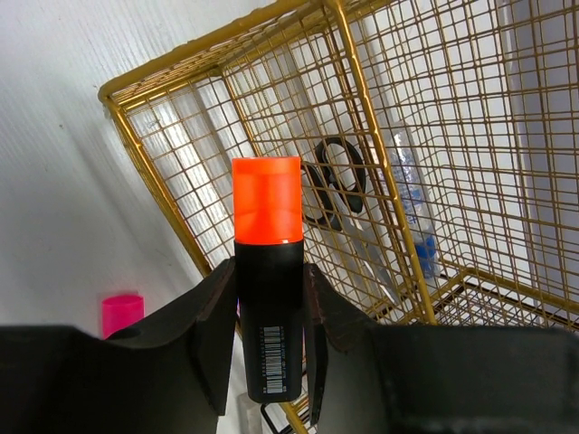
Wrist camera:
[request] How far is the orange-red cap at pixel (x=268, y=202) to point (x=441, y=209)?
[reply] They're about 11.2 inches apart.
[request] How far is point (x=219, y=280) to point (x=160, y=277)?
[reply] They're about 5.9 inches apart.
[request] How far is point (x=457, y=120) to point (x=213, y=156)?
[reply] They're about 9.5 inches apart.
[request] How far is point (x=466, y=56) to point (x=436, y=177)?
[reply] They're about 4.6 inches apart.
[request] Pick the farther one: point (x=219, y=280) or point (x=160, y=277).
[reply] Probably point (x=160, y=277).
